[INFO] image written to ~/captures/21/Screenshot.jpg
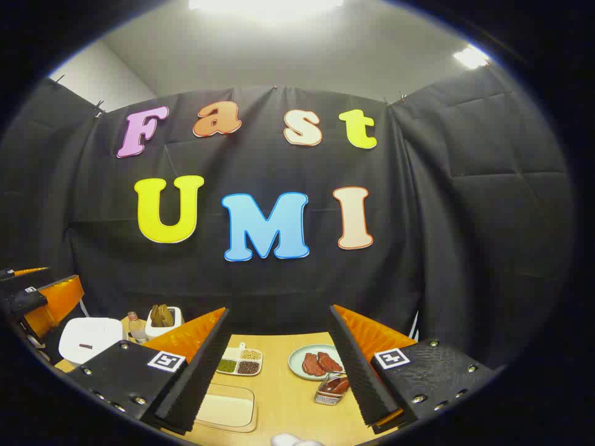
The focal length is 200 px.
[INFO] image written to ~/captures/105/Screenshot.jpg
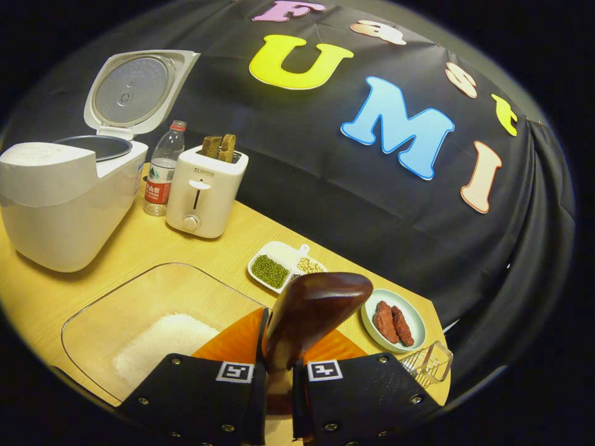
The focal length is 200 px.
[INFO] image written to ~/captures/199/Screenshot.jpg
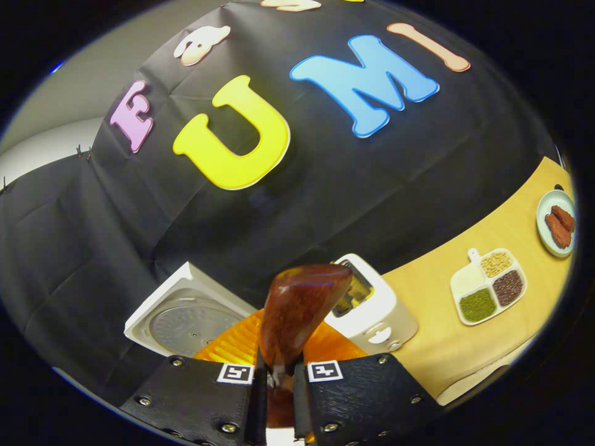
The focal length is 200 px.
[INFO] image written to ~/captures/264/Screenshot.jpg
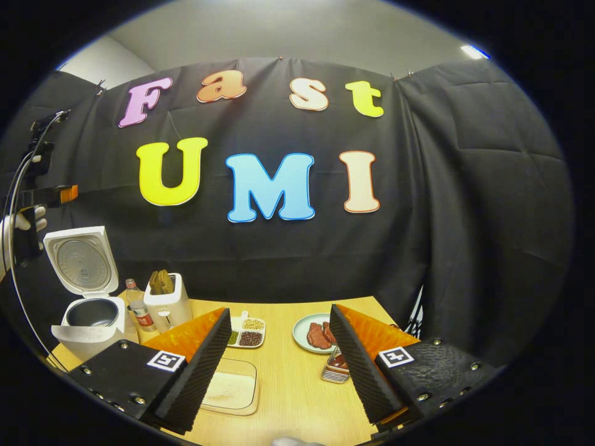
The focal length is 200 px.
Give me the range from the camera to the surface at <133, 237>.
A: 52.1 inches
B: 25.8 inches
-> B
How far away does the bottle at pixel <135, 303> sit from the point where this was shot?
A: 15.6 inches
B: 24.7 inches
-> A
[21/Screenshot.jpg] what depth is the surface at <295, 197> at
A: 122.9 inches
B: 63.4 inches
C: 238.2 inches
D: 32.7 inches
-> D
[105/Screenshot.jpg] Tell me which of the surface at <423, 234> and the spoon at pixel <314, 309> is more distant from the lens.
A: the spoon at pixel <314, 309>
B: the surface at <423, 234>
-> B
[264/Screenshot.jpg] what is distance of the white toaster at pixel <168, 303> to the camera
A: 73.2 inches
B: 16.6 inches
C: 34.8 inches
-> B
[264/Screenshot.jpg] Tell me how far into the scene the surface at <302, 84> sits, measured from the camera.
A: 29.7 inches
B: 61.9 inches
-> A
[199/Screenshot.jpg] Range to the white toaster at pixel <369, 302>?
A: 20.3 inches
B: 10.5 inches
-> B
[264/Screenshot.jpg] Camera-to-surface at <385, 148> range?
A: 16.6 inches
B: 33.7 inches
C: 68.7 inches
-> B
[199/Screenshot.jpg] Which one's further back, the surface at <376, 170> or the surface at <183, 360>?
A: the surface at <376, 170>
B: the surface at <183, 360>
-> A
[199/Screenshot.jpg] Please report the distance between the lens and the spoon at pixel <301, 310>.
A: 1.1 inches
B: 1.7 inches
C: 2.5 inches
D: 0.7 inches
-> C
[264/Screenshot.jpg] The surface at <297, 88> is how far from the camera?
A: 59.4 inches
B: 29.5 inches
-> B
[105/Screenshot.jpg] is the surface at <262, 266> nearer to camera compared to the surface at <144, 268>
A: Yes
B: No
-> B
